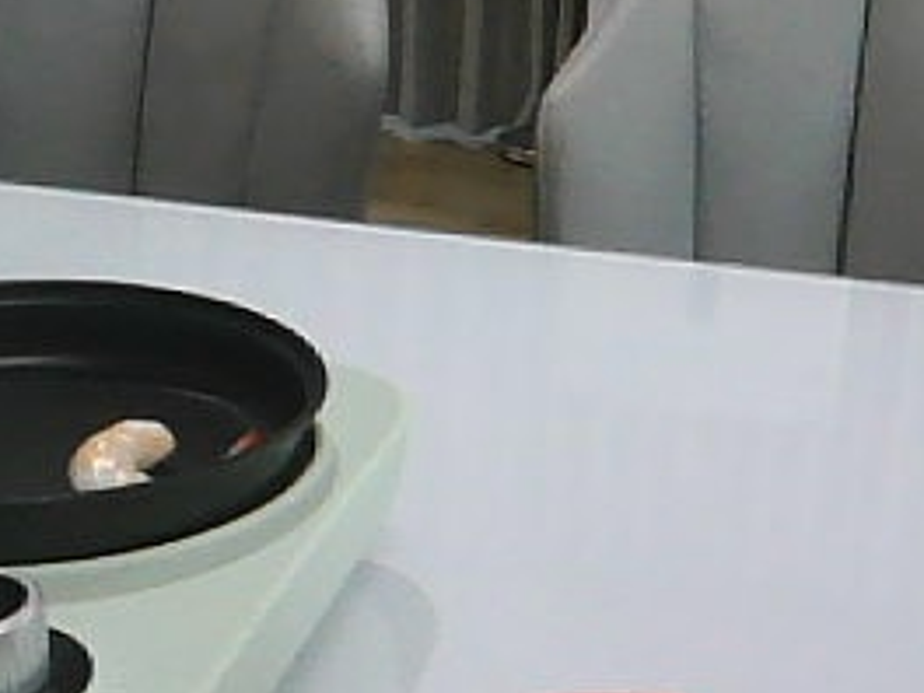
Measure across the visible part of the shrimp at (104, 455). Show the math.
Real span ~ 2.7 cm
Edges: (71, 455), (166, 455)
Span in the image = 166 - 71 = 95 px
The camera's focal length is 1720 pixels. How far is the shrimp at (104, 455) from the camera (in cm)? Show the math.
Distance = focal length * real span / span in the image = 1720 * 2.7 / 95 = 48.9 cm
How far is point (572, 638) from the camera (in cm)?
54.4
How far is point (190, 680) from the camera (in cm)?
39.5
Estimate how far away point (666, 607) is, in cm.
56.9
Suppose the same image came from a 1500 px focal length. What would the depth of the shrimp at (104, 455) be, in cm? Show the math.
Distance = focal length * real span / span in the image = 1500 * 2.7 / 95 = 42.6 cm
